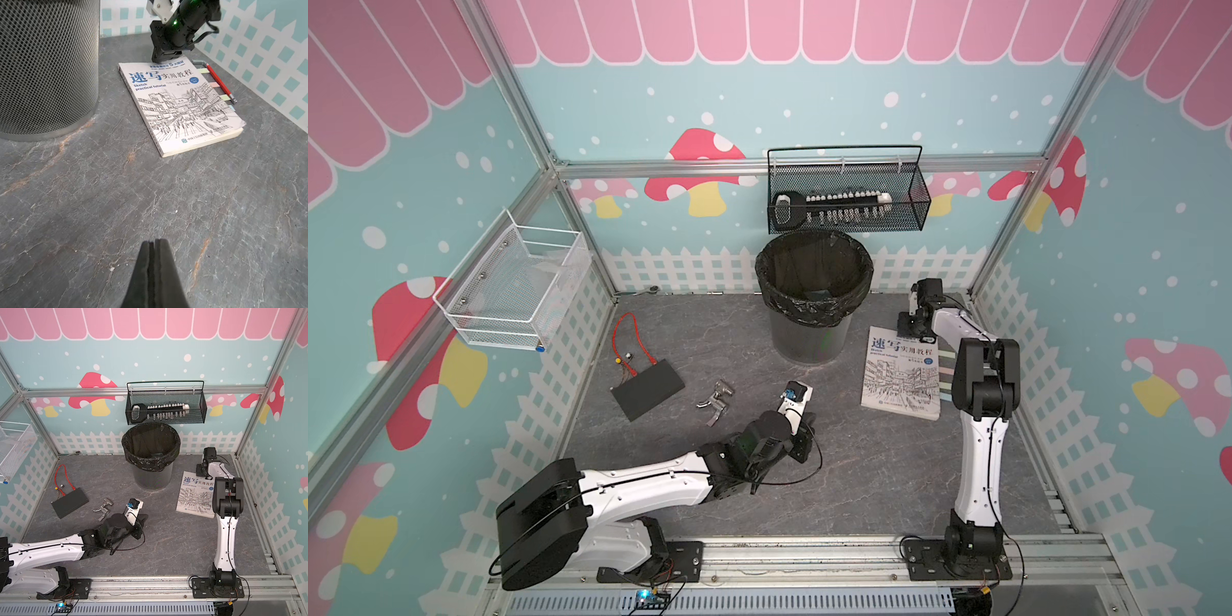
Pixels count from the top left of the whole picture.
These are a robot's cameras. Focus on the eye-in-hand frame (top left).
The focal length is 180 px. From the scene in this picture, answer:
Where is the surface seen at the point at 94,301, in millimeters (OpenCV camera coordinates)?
(-64, 148, 197)

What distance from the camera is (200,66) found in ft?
1.77

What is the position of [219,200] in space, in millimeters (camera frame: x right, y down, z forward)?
(107, 70, 298)

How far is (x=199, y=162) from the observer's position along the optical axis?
33.5cm

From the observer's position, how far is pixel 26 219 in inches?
8.90

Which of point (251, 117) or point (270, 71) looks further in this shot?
point (270, 71)

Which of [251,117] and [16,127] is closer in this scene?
[16,127]

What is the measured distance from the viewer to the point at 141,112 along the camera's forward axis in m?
0.38

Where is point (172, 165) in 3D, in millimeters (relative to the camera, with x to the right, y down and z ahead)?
(32, 18, 319)

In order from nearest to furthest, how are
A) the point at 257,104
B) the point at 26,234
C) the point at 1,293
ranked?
the point at 1,293 → the point at 26,234 → the point at 257,104

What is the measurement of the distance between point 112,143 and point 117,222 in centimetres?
13.0

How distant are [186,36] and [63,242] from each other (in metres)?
0.42

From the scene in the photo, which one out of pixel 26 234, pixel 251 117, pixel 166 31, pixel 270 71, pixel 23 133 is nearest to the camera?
pixel 26 234

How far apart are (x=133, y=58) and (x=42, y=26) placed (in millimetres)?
340

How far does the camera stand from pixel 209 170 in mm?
329

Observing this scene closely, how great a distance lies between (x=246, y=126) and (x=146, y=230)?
0.32 meters

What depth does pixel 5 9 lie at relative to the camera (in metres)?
0.16

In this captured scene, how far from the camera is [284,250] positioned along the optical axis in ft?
0.89

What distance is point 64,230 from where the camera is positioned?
0.23m

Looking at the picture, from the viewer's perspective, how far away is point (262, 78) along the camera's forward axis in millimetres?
554

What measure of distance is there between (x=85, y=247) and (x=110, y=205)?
0.06 metres

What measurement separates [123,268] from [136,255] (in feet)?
0.06
